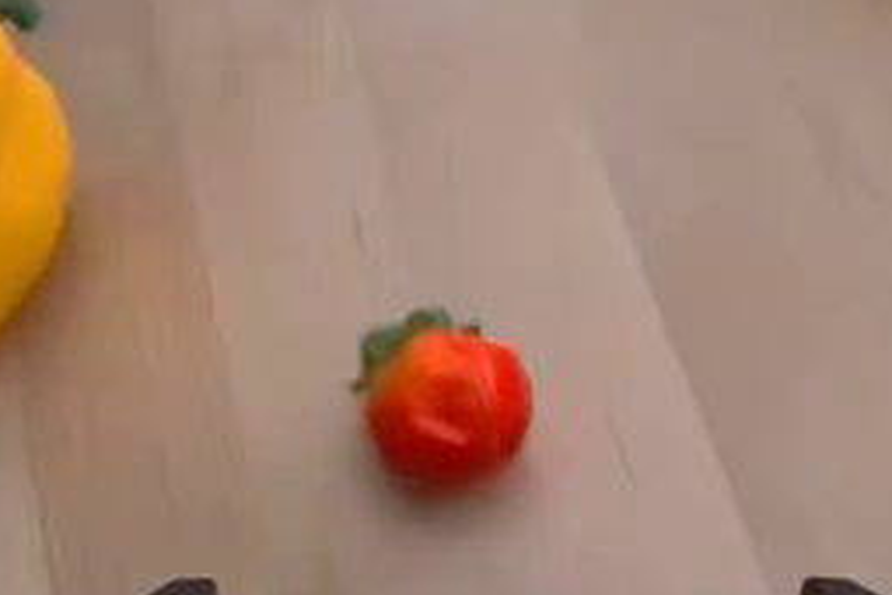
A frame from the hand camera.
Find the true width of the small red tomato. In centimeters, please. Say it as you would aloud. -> Three centimetres
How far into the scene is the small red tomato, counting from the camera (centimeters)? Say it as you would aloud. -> Twenty-one centimetres
